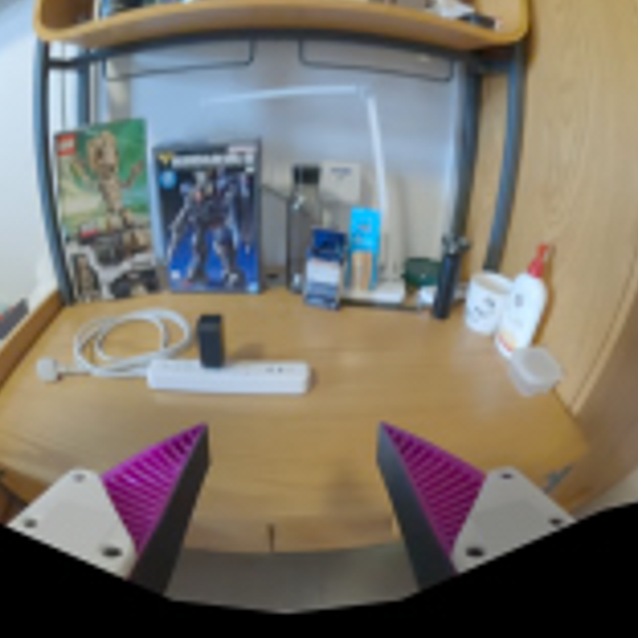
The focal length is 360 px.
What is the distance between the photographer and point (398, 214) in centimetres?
81.9

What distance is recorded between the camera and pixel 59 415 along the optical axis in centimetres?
39.0

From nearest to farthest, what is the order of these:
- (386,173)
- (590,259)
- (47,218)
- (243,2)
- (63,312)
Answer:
1. (243,2)
2. (590,259)
3. (47,218)
4. (63,312)
5. (386,173)

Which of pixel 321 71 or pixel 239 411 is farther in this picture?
pixel 321 71

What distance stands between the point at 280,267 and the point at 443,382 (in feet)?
1.559

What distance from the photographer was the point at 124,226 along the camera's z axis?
60.7cm

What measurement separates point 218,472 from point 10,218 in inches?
37.84

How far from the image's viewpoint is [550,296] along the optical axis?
51.6cm

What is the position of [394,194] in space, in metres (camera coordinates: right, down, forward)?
(0.182, -0.288, 0.793)

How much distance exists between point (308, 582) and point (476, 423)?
784 mm

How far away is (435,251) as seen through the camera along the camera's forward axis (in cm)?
87.8

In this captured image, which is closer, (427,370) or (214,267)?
(427,370)

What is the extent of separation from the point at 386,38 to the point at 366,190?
361mm

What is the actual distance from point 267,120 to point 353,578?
4.091 ft

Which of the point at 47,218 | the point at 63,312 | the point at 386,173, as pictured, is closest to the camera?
the point at 47,218

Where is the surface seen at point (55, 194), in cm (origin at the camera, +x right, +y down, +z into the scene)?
(-50.6, -23.3, 51.9)

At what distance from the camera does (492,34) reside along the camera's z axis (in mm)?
372

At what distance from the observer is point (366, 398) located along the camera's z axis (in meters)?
0.487

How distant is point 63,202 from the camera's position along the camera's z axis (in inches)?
21.03

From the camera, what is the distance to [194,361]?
48.8 centimetres

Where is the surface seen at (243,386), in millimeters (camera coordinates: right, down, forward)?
(-101, 93, 473)

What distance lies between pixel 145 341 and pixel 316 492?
385 mm
